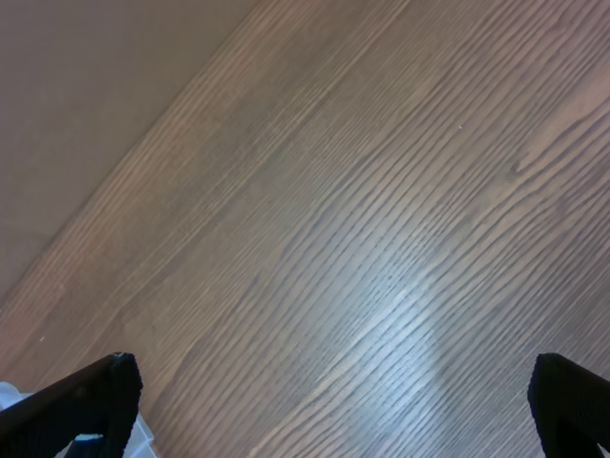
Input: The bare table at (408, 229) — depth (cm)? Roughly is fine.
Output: 39 centimetres.
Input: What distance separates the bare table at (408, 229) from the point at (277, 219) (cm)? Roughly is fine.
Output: 14 centimetres.
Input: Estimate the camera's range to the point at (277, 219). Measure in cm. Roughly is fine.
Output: 45 centimetres.
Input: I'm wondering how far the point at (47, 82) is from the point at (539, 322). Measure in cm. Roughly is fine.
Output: 52 centimetres.
